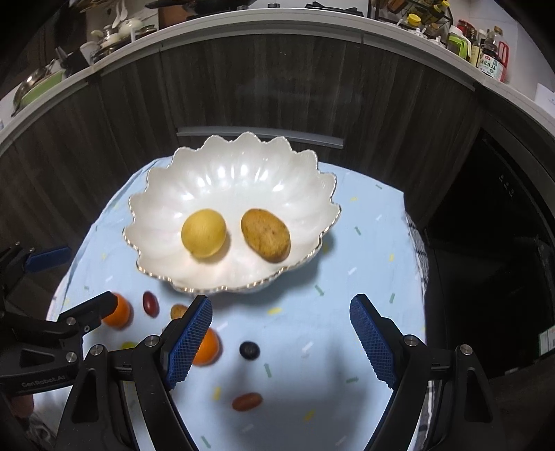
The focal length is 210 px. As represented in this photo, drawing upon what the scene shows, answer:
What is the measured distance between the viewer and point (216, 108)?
1.841 ft

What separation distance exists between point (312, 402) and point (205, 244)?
0.208 metres

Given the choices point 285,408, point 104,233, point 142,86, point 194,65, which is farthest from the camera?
point 142,86

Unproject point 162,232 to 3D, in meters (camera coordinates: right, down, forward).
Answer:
(-0.169, -0.009, 0.272)

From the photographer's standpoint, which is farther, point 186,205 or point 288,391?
point 186,205

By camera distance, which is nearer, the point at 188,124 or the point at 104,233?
the point at 104,233

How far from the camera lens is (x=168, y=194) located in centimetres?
30.1

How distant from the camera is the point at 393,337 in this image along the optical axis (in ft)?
0.240

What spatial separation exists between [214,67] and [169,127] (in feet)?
0.975

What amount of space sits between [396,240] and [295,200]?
0.541ft

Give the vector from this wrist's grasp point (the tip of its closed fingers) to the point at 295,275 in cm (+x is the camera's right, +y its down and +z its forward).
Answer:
(1.7, 0.8, 13.1)

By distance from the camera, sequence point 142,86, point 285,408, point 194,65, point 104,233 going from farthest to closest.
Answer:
1. point 142,86
2. point 194,65
3. point 104,233
4. point 285,408

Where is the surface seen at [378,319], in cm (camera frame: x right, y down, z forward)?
(4.5, 3.7, 8.6)

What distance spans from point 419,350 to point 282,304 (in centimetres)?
18.5

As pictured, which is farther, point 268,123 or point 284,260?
point 268,123

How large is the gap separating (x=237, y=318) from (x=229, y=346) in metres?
0.034

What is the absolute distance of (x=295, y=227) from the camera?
0.292 metres

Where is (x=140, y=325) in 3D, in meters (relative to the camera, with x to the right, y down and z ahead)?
(-0.174, 0.108, 0.208)

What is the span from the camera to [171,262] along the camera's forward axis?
24.7 centimetres

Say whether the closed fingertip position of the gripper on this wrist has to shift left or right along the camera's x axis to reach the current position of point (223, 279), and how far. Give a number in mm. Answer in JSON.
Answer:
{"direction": "left", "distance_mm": 68}

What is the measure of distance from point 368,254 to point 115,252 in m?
0.383

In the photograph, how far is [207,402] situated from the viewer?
16.5 cm

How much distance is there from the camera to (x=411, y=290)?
23.6cm

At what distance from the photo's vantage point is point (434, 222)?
64.2 cm

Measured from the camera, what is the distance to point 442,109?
389mm

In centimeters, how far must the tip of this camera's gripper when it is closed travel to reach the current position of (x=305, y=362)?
11.7

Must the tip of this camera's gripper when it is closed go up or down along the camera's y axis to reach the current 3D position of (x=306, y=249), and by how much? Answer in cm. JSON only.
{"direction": "up", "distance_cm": 2.6}
